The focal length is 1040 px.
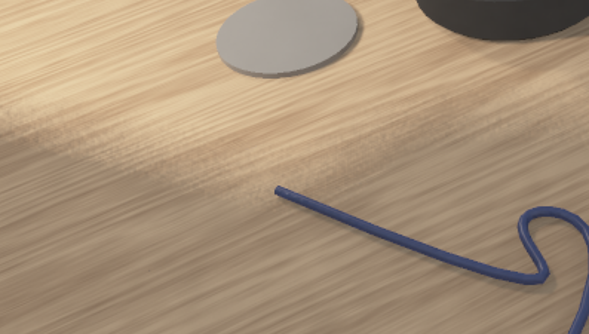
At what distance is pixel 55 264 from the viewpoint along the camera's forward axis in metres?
0.539

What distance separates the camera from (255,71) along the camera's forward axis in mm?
624

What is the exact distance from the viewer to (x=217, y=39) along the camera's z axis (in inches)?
25.90

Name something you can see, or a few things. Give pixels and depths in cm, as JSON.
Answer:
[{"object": "coaster", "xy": [287, 34], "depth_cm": 64.8}]

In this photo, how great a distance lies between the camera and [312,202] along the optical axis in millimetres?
530

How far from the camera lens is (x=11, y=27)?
718mm
